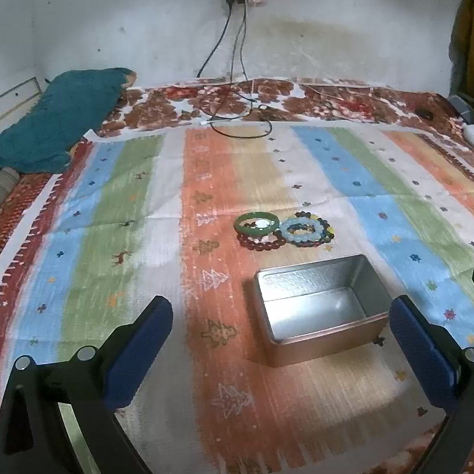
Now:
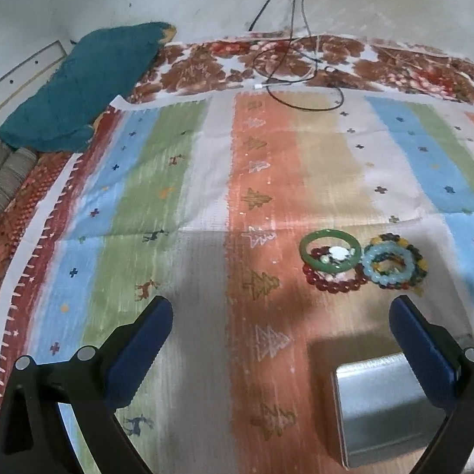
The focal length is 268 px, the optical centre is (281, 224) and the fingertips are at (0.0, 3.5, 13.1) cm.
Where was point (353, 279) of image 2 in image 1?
[274, 241]
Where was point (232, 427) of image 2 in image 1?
[187, 340]
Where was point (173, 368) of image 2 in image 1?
[141, 303]
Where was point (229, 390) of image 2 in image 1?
[184, 312]
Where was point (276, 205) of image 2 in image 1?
[216, 200]
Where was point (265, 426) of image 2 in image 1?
[212, 337]
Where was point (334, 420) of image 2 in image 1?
[265, 328]
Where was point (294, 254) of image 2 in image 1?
[229, 229]
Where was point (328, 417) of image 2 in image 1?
[261, 329]
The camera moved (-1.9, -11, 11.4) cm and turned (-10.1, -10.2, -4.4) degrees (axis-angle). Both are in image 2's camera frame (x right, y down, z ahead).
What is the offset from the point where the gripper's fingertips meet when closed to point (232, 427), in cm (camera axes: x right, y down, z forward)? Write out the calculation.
In image 1: (187, 340)
Lens distortion: too large to triangulate
Estimated depth ≈ 19.1 cm
Right of the camera ≈ -4.5 cm
Down from the camera ≈ 18.7 cm
Offset = (right, down, depth) - fingertips = (-4.5, 18.7, 19.1) - (0.0, 3.5, 13.1) = (-4.5, 15.2, 6.0) cm
Between the fingers? no
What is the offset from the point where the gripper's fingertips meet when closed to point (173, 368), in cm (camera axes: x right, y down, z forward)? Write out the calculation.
In image 1: (141, 303)
Lens distortion: too large to triangulate
Estimated depth ≈ 22.6 cm
Right of the camera ≈ -10.9 cm
Down from the camera ≈ 14.5 cm
Offset = (right, down, depth) - fingertips = (-10.9, 14.5, 22.6) - (0.0, 3.5, 13.1) = (-10.9, 11.0, 9.5) cm
Between the fingers? no
